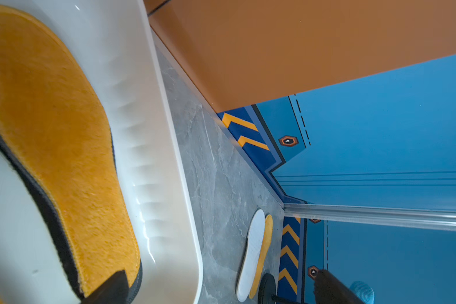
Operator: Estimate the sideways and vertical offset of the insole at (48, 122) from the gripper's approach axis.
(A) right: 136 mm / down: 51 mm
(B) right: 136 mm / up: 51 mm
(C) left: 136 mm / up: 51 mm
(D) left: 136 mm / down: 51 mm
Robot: C
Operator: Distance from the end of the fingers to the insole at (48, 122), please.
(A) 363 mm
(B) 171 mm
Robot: B
